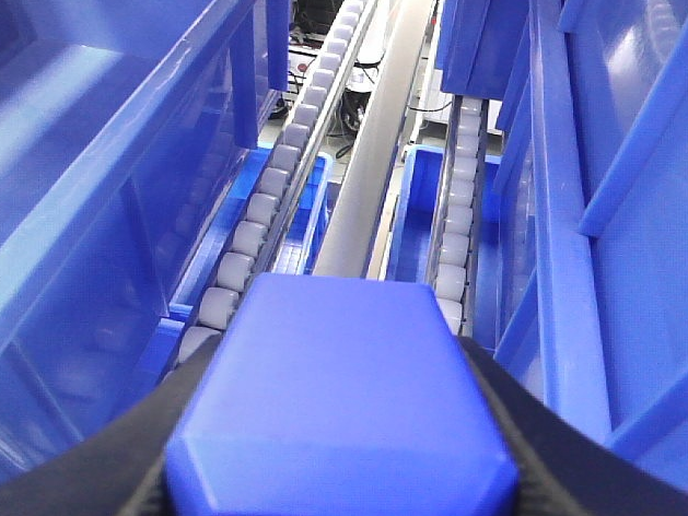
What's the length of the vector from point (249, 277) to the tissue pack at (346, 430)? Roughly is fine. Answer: I don't see a tissue pack.
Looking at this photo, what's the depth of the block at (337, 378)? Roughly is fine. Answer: From where the picture was taken, the block at (337, 378) is about 3 inches away.
